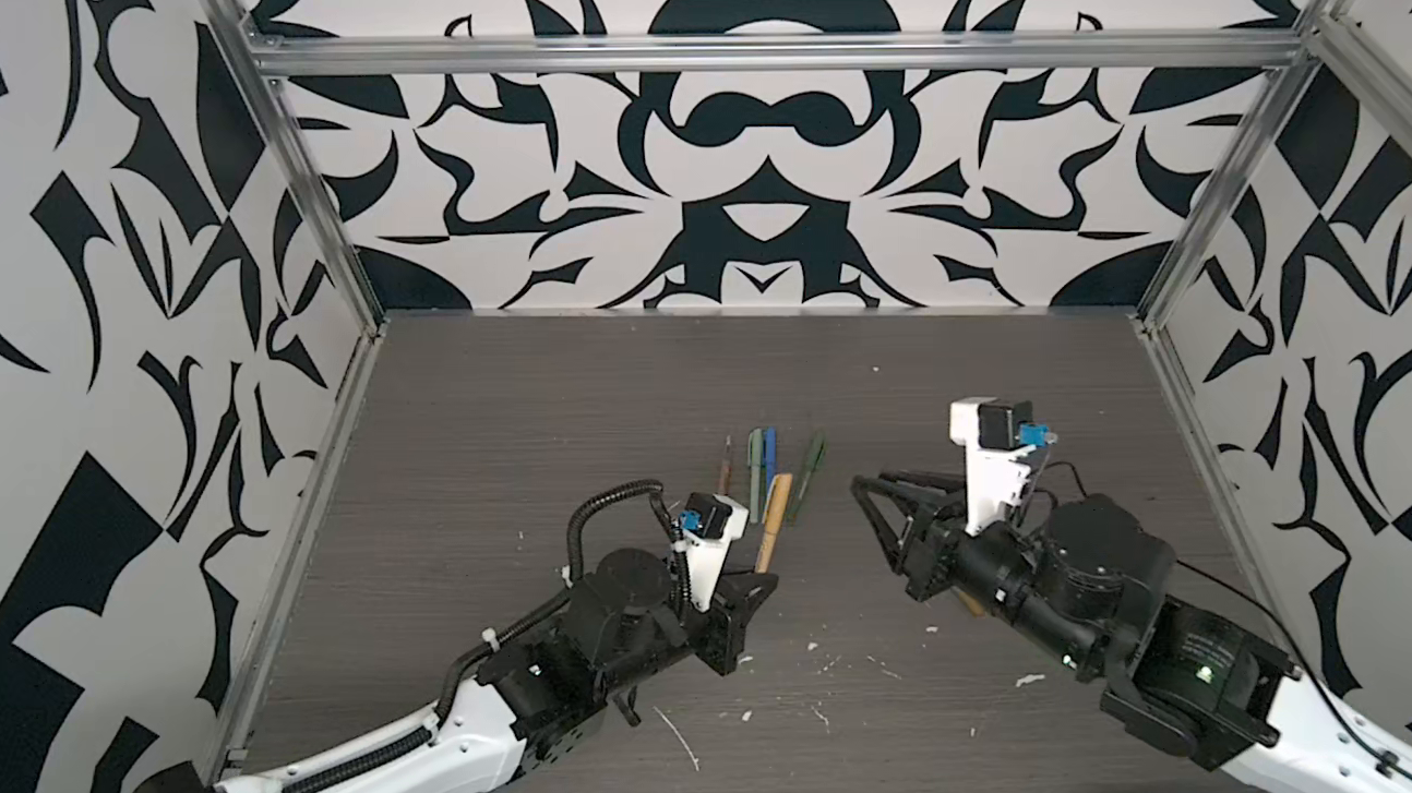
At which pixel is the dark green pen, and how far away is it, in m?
(812, 461), 1.065 m
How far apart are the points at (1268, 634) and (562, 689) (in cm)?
81.4
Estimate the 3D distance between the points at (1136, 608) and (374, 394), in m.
1.041
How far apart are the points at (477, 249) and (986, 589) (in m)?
0.911
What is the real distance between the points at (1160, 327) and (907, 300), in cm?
40.1
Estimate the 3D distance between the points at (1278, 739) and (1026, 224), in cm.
88.5
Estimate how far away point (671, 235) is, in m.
1.185
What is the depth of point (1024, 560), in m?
0.551
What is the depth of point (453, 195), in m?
1.137
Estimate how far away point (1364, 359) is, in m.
0.882
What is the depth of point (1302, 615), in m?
0.971
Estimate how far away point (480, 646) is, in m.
0.624
